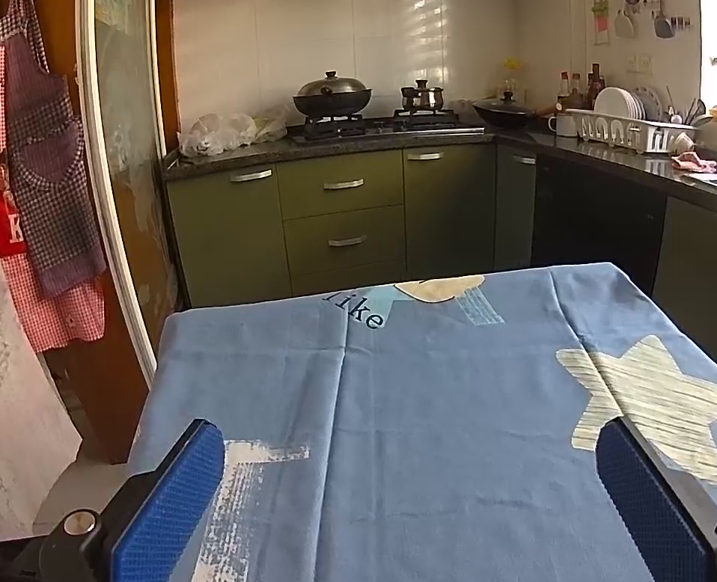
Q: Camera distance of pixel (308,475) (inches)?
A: Looks like 13.5in.
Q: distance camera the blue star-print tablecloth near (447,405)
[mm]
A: It's roughly 406mm from the lens.
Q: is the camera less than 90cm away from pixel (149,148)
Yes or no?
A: no
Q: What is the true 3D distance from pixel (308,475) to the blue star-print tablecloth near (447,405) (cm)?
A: That's roughly 14.3cm.
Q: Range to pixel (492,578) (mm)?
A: 241mm, roughly.
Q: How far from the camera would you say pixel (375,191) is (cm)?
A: Somewhere near 167.4cm.
